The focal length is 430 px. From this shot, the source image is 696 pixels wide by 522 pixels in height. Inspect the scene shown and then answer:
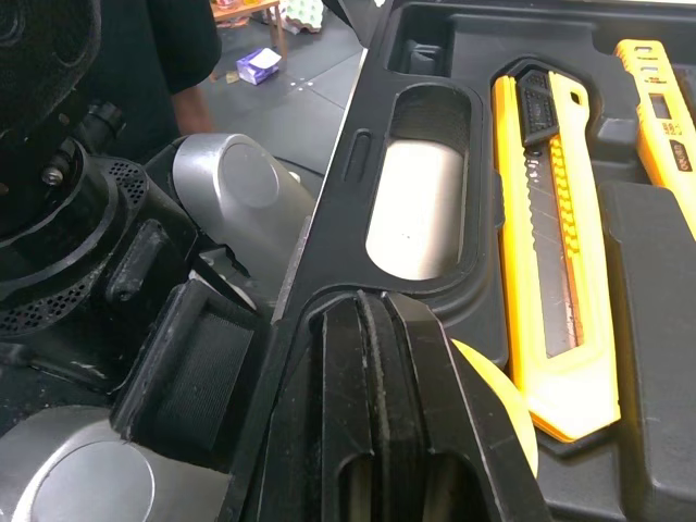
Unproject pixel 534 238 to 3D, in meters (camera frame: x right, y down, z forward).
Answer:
(0.054, -0.007, 0.123)

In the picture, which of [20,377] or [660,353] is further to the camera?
[20,377]

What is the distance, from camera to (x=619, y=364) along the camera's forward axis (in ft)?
0.332

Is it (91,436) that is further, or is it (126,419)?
(91,436)

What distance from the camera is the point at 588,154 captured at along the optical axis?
5.91 inches

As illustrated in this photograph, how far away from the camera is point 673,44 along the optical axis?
0.174 metres

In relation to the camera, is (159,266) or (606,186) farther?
(159,266)

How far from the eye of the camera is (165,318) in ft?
0.273

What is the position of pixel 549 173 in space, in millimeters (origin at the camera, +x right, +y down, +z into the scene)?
(66, -30, 140)

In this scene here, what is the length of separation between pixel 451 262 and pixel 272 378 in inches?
2.43

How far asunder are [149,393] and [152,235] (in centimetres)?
19.1

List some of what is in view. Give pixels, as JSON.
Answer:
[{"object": "yellow tape roll", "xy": [514, 406]}]

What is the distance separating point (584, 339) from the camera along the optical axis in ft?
0.336

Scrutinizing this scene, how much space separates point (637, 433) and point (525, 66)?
13.7 cm

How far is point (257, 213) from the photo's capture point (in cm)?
33.5

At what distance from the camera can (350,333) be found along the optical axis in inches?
3.04

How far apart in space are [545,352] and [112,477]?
0.720 feet

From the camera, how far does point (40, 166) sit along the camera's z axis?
181mm
